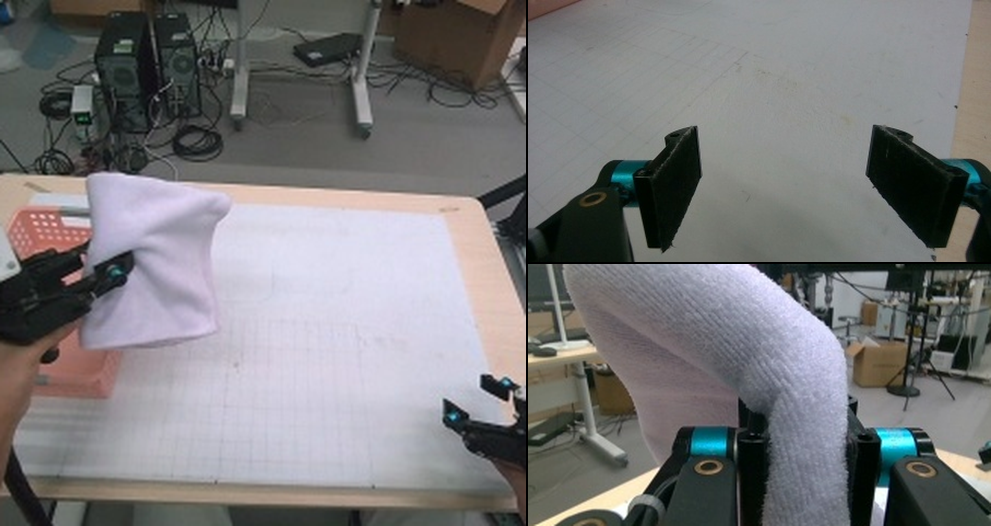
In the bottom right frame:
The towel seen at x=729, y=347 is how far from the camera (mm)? 86 mm
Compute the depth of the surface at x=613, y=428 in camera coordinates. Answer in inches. 86.3 in
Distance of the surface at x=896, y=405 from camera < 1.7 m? No
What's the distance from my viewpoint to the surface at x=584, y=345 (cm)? 161.7 cm
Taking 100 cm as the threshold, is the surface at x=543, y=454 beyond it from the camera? Yes
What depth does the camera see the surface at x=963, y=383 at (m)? 3.018 m
